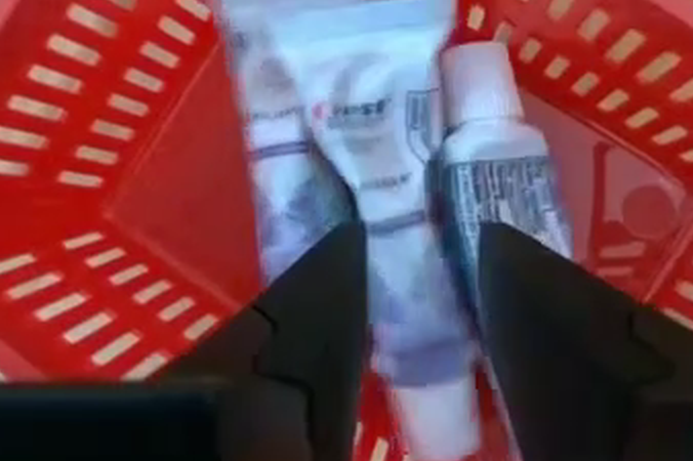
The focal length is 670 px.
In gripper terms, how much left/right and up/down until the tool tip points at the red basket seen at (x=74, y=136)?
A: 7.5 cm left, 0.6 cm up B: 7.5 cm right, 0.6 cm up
A
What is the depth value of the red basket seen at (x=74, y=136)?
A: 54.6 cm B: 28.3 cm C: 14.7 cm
C
